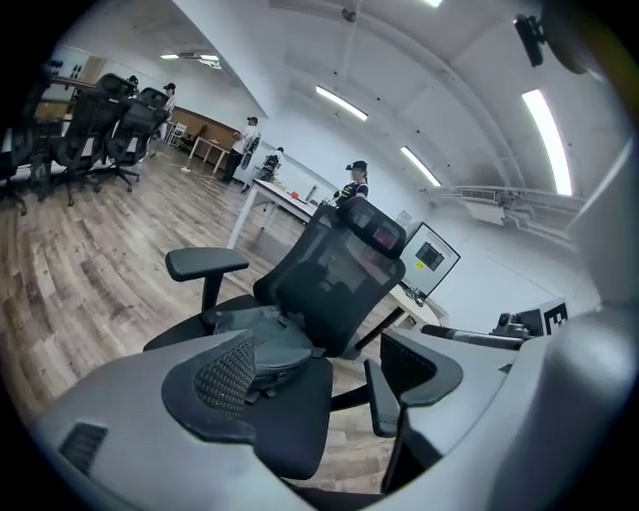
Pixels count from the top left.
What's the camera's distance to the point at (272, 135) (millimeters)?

about 3643 mm

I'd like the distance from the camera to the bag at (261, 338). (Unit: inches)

about 14.5 in

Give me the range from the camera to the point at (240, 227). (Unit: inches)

about 52.6 in

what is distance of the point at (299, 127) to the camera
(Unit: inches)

about 140.8 in

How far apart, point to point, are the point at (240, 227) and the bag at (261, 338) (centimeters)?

about 124.8 cm

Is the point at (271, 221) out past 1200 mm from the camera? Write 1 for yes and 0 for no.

1

